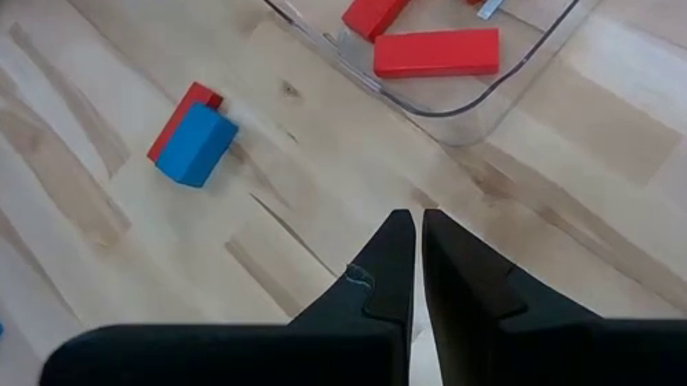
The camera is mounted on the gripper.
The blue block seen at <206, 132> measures 4 centimetres across.
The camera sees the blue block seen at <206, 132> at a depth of 34 centimetres.
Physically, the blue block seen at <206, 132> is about 6 centimetres in length.
